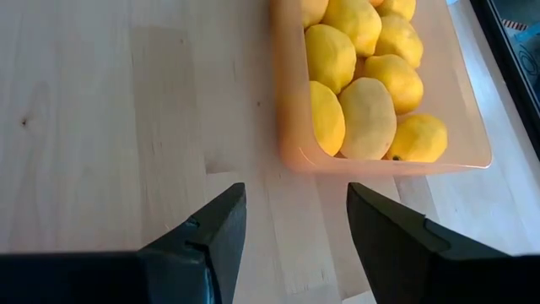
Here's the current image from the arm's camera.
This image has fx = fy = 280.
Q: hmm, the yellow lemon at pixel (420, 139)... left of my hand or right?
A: Right
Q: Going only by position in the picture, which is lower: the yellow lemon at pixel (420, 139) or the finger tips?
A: The finger tips
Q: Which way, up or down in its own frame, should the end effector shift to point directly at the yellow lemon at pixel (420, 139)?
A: Down
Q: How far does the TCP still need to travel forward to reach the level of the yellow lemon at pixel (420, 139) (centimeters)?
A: About 14.5 cm
